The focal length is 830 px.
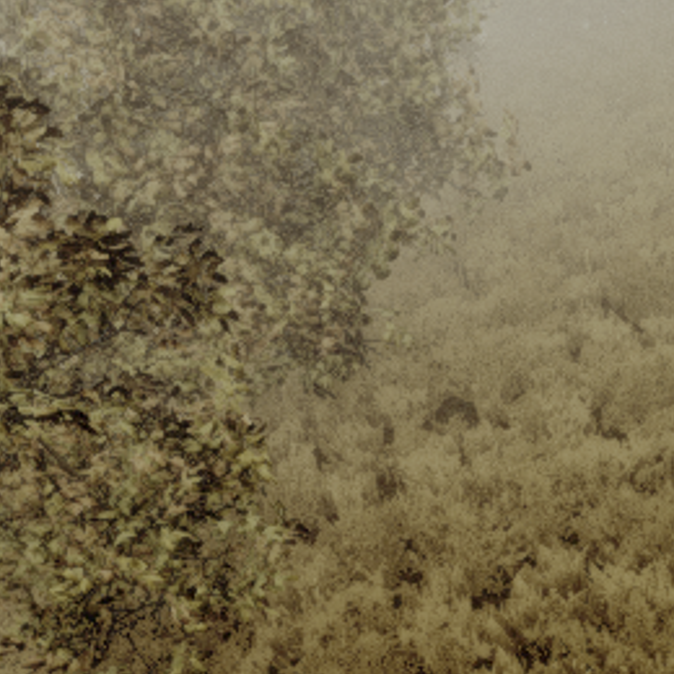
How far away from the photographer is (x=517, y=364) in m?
7.71

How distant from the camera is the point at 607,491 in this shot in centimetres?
587

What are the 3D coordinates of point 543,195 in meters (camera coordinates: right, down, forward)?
(2.79, -1.78, 11.95)

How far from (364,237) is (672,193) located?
4.79 metres

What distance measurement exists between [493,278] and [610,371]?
255 centimetres

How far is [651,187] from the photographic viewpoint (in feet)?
36.7

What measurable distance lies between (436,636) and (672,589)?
4.38 feet

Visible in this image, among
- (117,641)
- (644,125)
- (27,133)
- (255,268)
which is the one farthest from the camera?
(644,125)

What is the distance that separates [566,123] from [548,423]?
8468 millimetres

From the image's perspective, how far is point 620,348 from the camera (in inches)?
300

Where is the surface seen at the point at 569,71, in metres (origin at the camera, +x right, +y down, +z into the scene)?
(4.97, -5.44, 19.45)

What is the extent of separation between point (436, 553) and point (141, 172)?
134 inches

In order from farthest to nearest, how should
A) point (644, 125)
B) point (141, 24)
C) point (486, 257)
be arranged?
point (644, 125) → point (486, 257) → point (141, 24)

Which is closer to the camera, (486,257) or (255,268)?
(255,268)

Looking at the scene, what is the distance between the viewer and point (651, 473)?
602cm

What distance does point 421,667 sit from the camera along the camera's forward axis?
499 centimetres

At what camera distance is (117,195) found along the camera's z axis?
5.34 m

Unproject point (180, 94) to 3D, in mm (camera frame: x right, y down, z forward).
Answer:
(-1177, -1728, 6683)

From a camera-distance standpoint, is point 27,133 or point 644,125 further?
point 644,125

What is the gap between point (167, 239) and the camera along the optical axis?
3855 millimetres

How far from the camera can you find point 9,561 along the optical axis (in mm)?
4077

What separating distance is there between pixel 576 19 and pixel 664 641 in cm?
2491

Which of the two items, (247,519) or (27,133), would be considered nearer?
(27,133)
